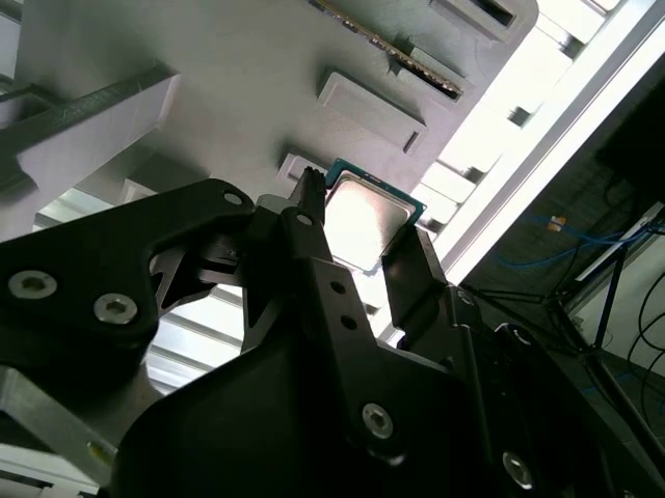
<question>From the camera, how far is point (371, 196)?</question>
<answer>about 5.9 in</answer>
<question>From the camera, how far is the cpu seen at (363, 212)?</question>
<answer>about 6.0 in</answer>
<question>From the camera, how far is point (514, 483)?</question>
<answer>about 2.6 in</answer>
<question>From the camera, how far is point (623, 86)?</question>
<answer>about 8.6 in</answer>
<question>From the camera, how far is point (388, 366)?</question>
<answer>about 3.3 in</answer>
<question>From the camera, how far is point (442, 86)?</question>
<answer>about 7.5 in</answer>
